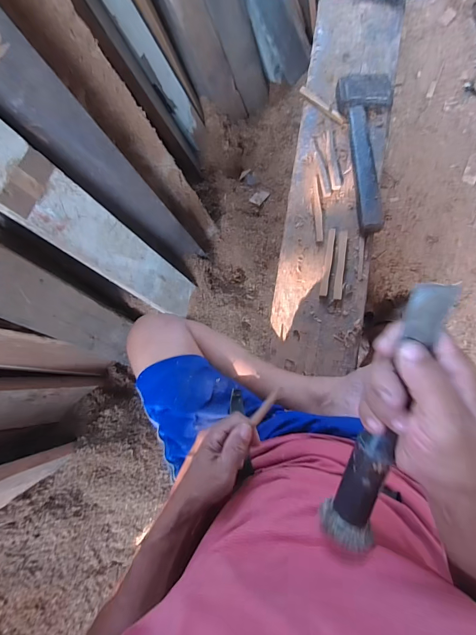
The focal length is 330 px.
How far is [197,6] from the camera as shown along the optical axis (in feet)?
3.066

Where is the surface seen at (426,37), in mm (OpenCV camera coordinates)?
(710, -1052, 1244)

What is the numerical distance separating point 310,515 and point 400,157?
52.92 inches

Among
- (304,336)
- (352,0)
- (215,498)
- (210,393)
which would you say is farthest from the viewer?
(352,0)

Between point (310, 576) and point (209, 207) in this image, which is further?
point (209, 207)

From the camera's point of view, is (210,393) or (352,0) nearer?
(210,393)

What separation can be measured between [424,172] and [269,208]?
2.001ft

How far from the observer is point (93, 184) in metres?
0.769

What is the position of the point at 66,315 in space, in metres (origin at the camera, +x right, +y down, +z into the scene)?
(-0.396, -0.004, 0.766)

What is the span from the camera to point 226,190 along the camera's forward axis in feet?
4.005

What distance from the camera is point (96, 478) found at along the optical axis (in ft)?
2.938

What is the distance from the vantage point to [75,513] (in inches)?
34.81

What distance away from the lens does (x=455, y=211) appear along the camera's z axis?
1212 mm

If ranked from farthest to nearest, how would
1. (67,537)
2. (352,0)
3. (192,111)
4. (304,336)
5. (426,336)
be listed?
(192,111) > (67,537) > (352,0) > (304,336) > (426,336)

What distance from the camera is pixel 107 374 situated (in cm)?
104.3

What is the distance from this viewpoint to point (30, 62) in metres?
0.570

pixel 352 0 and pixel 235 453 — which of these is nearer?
pixel 235 453

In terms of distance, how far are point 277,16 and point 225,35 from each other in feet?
0.735

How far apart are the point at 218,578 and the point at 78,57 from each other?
89.3 cm

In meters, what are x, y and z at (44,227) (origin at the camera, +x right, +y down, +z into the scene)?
(-0.385, -0.179, 0.659)

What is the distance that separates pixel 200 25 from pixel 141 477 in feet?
4.269

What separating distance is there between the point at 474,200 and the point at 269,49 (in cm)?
91.2

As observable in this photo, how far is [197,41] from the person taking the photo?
3.205 ft
